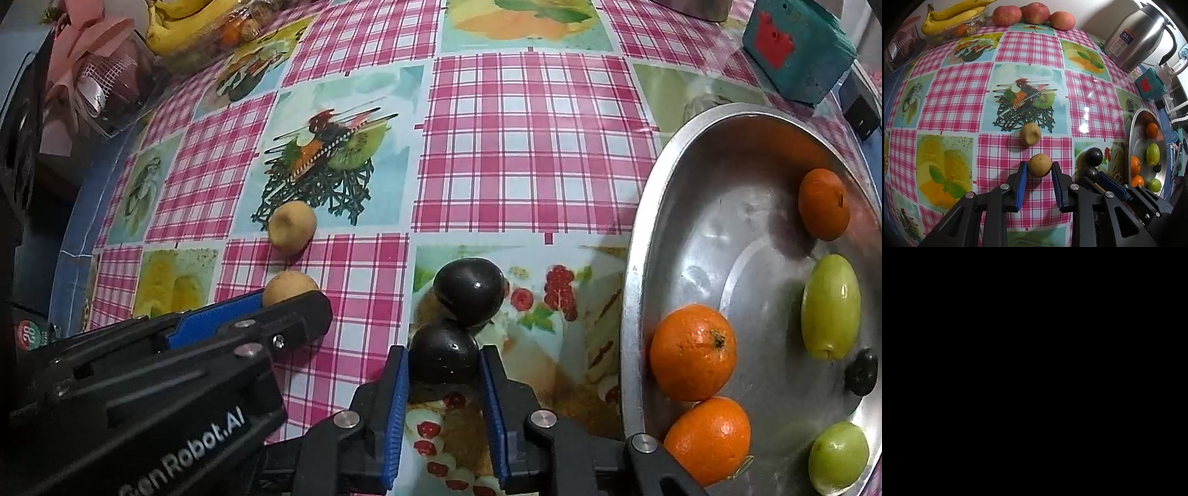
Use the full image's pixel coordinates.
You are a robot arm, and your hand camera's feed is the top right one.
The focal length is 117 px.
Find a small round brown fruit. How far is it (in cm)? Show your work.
Pixel: (1039, 165)
Endpoints: (1039, 153), (1040, 177)
Span in the image = √((1040 − 1039)² + (177 − 153)²) = 24 px
Real span ≈ 2.5 cm
Depth = focal length × real span ÷ span in the image = 117 × 2.5 ÷ 24 = 12.2 cm
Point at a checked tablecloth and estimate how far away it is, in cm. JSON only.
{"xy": [960, 89], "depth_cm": 14.1}
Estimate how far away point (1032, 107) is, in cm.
15.5
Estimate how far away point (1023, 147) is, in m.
0.141
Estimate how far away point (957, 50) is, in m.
0.154
